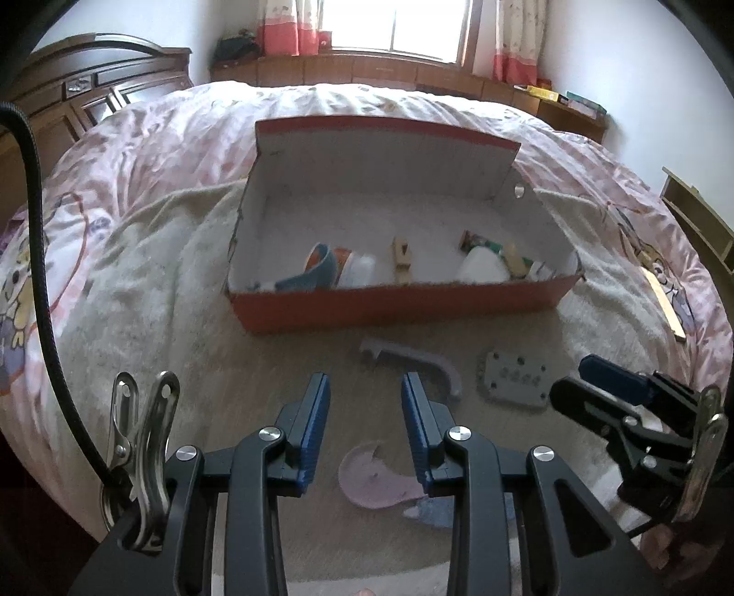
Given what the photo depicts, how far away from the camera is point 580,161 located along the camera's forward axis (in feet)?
1.568

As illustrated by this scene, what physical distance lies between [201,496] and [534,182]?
0.511 meters

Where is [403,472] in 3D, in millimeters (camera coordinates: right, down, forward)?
(21, 99, 149)

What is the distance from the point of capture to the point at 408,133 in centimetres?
23.3

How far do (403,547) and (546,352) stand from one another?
0.609 feet

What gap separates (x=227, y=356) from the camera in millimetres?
177

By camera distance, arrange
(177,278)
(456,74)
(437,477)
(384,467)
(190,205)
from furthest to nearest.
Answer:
(456,74), (190,205), (177,278), (384,467), (437,477)

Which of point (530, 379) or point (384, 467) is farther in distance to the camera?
point (530, 379)

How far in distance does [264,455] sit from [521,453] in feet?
0.253

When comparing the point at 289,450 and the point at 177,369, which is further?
the point at 177,369

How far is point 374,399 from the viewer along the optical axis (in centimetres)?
17.4

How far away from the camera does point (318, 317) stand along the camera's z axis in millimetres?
180

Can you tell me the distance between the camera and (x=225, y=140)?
0.354 m

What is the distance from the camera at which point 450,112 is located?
19.02 inches

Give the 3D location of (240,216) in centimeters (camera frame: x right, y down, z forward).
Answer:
(-9.2, -6.6, 18.1)

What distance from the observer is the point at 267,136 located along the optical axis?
8.35 inches

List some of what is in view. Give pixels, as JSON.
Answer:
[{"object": "black braided cable", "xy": [35, 193]}]

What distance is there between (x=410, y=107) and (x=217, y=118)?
409mm
